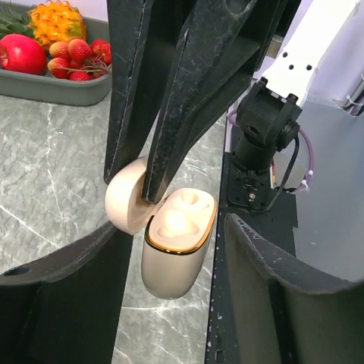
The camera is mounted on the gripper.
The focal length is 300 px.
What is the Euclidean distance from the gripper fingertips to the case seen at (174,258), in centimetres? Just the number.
4.9
